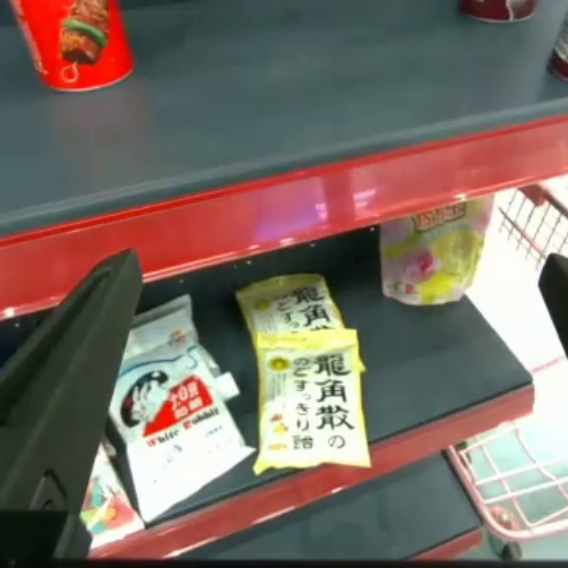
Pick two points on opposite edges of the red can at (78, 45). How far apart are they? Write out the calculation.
Real size ≈ 6.5 cm
Edges: (27, 45), (127, 45)
Apparent size = 127 - 27 = 100 px
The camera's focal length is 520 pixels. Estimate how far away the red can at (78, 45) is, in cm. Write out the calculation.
Depth = focal length · real size / apparent size = 520 · 6.5 / 100 = 33.8 cm
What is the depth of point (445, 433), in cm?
65.4
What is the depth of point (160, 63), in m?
0.392
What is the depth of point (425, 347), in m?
0.720
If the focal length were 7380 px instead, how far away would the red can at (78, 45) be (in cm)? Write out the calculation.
Depth = focal length · real size / apparent size = 7380 · 6.5 / 100 = 479.7 cm
